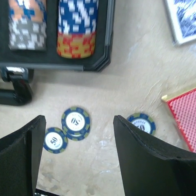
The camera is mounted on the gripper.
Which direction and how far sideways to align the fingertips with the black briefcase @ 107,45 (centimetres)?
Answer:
2.8 to the right
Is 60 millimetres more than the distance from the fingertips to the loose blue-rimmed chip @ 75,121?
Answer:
no
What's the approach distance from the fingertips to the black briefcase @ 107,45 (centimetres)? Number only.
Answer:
7.1
